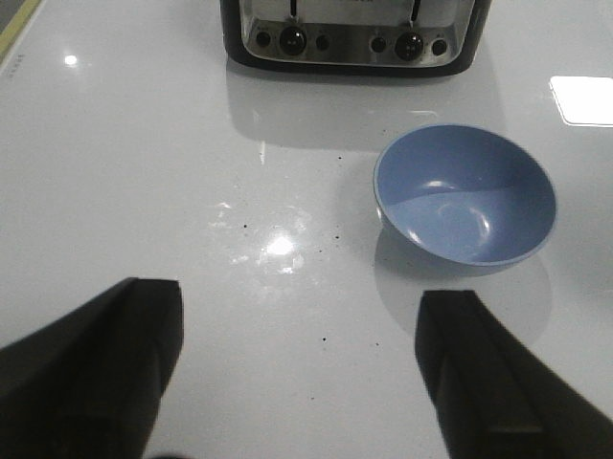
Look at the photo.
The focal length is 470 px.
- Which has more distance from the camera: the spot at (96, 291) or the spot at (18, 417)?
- Farther: the spot at (96, 291)
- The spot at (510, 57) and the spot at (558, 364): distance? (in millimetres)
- roughly 343 mm
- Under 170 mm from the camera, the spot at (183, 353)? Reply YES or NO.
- NO
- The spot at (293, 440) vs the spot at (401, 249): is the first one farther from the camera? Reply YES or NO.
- NO
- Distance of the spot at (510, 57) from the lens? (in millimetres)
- That's 525 mm.
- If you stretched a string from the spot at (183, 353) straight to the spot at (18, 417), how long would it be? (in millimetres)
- The distance is about 278 mm.
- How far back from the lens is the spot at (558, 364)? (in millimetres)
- Somewhere near 326 mm.
